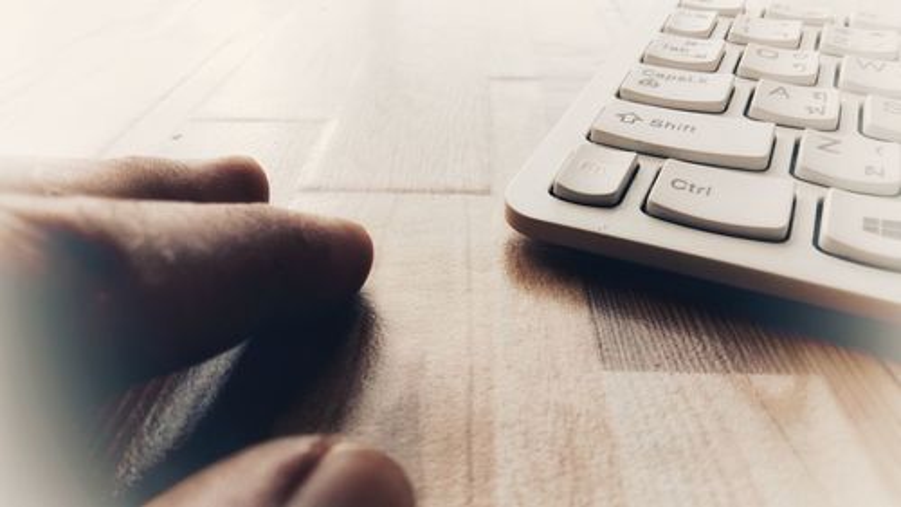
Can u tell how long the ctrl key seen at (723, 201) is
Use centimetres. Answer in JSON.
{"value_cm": 2.4}
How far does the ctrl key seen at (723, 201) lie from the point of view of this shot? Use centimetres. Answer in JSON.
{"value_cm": 19.2}
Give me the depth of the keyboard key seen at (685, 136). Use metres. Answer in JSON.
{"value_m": 0.210}
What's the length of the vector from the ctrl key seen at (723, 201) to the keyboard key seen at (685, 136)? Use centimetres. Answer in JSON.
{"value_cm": 2.1}
